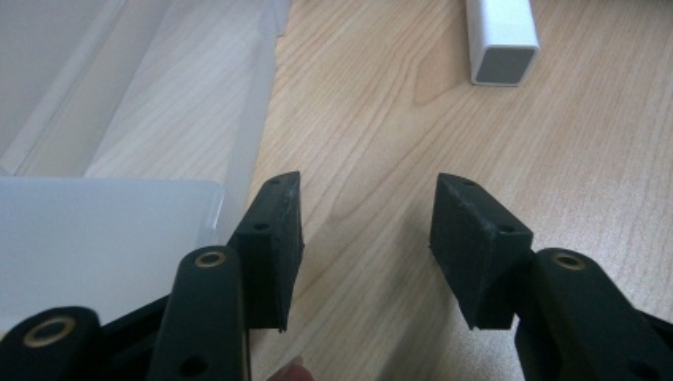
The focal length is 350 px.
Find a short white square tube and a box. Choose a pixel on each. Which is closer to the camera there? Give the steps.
Short white square tube: pixel (502, 40), depth: about 12.4 cm
Box: pixel (119, 119), depth: about 15.1 cm
Compare the depths: 12.4 < 15.1
Answer: short white square tube
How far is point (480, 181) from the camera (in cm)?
12.1
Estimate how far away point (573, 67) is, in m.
0.142
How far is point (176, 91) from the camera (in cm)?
15.5
